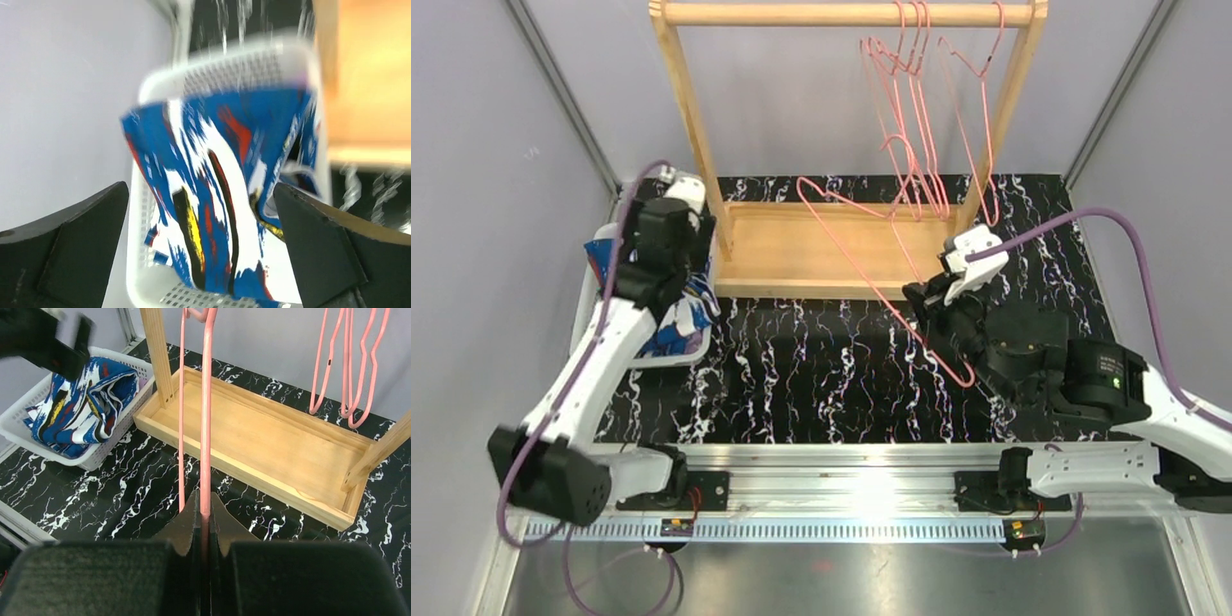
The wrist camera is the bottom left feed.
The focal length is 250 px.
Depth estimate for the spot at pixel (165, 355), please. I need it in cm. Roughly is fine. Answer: 60 cm.
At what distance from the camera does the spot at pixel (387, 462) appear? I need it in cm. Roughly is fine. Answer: It's roughly 63 cm from the lens.
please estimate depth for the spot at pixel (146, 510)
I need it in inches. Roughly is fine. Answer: The spot at pixel (146, 510) sits about 22 in away.
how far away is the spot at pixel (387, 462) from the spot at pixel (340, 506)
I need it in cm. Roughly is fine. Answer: The distance is about 20 cm.
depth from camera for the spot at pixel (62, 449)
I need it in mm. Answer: The camera is 587 mm from the spot at pixel (62, 449).
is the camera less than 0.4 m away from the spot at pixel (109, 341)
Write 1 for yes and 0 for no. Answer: 0
